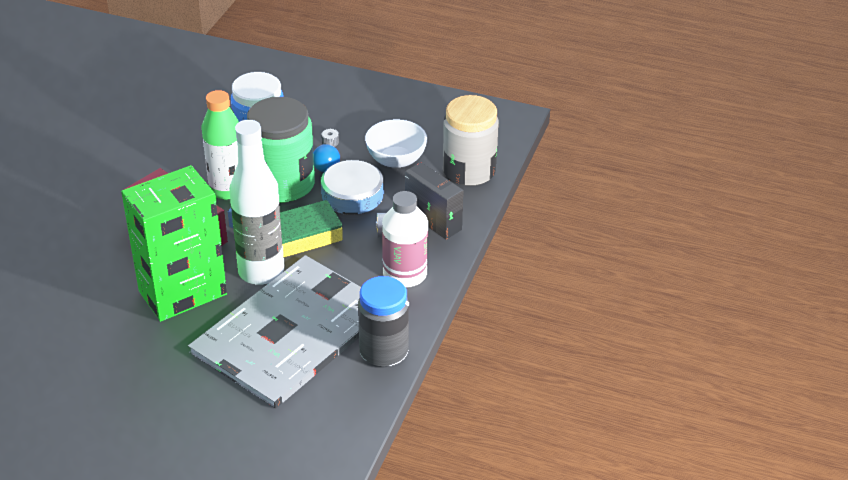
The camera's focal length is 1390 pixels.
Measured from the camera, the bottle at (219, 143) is 187 cm away.
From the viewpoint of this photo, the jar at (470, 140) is 190 cm away.
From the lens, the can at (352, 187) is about 190 cm away.
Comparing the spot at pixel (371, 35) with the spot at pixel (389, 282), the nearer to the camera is the spot at pixel (389, 282).
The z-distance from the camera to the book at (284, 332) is 172 cm.
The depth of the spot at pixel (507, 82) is 322 cm.
